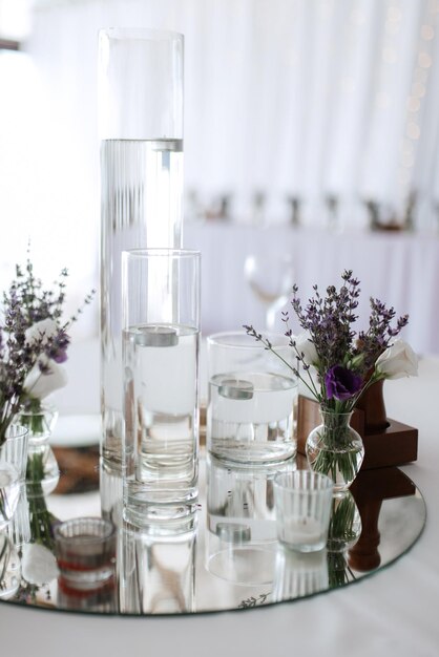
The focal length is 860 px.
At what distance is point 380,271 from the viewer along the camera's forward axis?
13.9ft

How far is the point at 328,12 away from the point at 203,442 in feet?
16.5

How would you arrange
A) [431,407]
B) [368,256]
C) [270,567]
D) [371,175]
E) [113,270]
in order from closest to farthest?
[270,567]
[113,270]
[431,407]
[368,256]
[371,175]

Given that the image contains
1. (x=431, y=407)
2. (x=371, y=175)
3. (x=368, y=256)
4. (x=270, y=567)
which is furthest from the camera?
(x=371, y=175)

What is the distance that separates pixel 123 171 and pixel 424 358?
0.96 metres

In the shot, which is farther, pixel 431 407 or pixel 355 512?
pixel 431 407

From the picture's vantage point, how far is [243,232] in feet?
15.3

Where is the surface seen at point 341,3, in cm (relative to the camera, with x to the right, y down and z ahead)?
(79, -210, 555)

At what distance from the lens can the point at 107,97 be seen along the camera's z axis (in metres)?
1.00

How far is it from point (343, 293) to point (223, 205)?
15.3 feet

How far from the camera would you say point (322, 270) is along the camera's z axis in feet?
14.4

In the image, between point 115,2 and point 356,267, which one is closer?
point 356,267

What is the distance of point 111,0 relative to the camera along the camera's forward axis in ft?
21.1

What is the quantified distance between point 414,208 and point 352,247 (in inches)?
42.1

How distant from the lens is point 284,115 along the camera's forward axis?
5875 mm

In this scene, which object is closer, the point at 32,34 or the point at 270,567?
the point at 270,567

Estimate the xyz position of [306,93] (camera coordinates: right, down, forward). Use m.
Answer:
(0.58, -1.58, 5.77)

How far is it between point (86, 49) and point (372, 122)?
7.89 feet

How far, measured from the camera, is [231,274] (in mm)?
4711

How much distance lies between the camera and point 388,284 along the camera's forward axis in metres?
4.22

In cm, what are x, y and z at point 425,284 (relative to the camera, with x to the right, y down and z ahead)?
(100, -21, 414)

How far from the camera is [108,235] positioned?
1021 mm

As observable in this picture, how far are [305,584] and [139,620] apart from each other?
154mm
